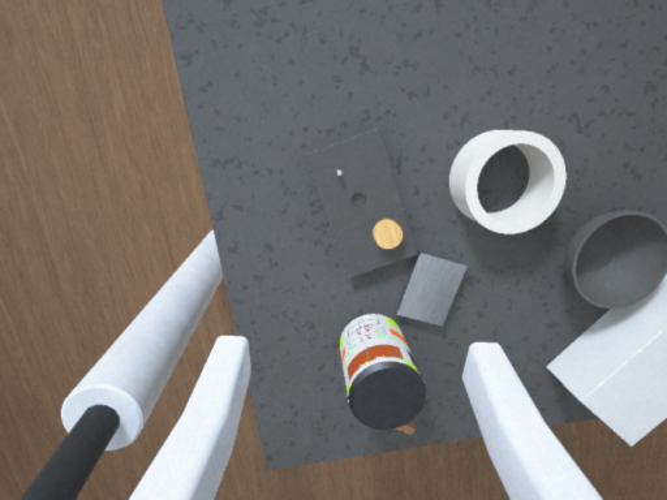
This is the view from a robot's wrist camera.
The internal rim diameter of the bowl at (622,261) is 99 mm.
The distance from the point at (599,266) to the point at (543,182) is 140 mm.
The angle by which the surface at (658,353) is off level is 0°.
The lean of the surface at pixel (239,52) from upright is 90°.
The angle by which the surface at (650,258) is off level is 68°.
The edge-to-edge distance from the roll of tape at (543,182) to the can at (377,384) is 142 mm.
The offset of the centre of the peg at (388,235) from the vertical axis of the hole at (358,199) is 46 mm.
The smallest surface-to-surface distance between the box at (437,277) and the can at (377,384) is 10 mm.
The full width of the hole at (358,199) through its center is 15 mm.
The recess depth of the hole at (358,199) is 5 mm.
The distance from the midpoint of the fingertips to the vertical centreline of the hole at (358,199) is 38 mm.
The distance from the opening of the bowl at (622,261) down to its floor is 44 mm.
